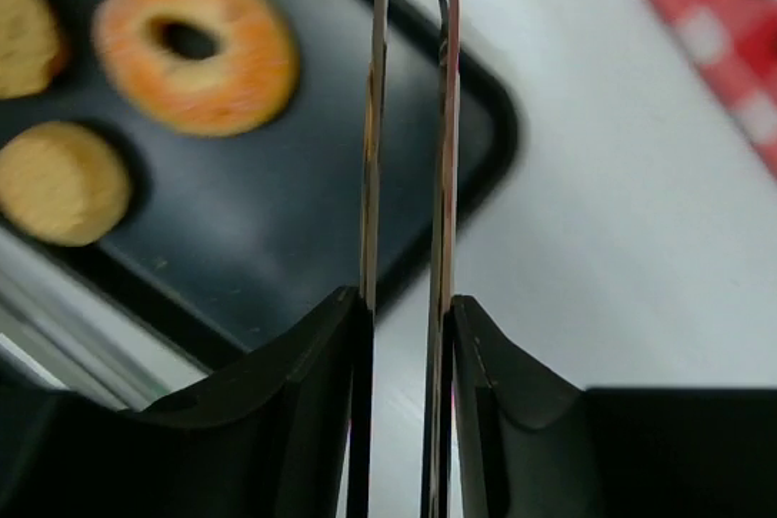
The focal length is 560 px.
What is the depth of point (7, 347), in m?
0.352
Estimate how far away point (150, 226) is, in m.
0.332
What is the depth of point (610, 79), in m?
0.306
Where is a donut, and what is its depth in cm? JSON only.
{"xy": [197, 43], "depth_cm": 29.5}
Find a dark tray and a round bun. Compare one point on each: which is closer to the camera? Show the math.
Dark tray: at (299, 221), depth ≈ 33.0 cm
Round bun: at (62, 183), depth ≈ 28.7 cm
Depths: 28.7 < 33.0
Closer to the camera: round bun
